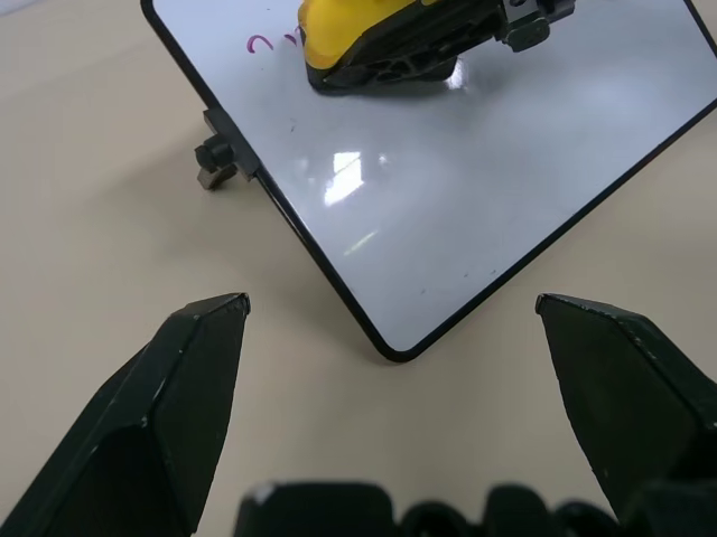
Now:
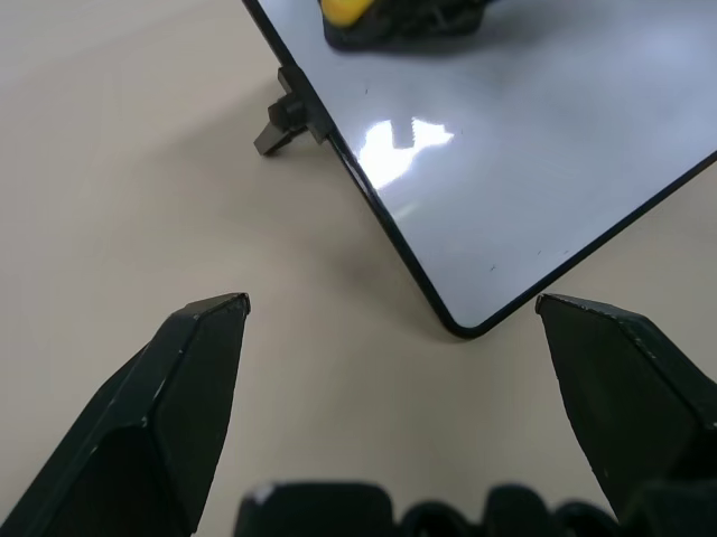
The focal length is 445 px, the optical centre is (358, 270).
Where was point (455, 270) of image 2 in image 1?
[386, 296]
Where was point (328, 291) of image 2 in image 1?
[269, 322]
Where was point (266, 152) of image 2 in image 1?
[209, 187]
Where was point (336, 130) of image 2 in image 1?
[263, 168]
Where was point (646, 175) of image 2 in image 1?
[568, 194]
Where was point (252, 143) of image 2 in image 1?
[196, 179]
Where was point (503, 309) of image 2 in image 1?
[435, 331]
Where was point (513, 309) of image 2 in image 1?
[445, 330]
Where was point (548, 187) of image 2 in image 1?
[473, 211]
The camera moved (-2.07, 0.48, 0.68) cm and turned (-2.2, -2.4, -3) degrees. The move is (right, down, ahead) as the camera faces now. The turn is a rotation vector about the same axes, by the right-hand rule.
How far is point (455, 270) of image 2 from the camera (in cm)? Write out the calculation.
Match in image 1: (386, 296)
Lens distortion: small
With the camera's turn undone = (386, 296) rotated by (2.2, 2.4, 3) degrees = (404, 281)
Shift in x = 404 - 455 = -51 px
Pixels from centre = 404 - 358 = 46 px
Depth = (focal length · move right - pixels from centre · move ahead) / shift = (445 · (-2.07) - 46 · 0.68) / (-51) = (-921.15 - 31.28) / (-51) = -952.43 / (-51) = 18.7 cm
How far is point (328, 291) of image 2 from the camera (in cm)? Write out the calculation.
Match in image 1: (269, 322)
Lens distortion: small
With the camera's turn undone = (269, 322) rotated by (2.2, 2.4, 3) degrees = (286, 300)
Shift in x = 286 - 328 = -42 px
Pixels from centre = 286 - 358 = -72 px
Depth = (focal length · move right - pixels from centre · move ahead) / shift = (445 · (-2.07) - (-72) · 0.68) / (-42) = (-921.15 - (-48.96)) / (-42) = -872.19 / (-42) = 20.8 cm
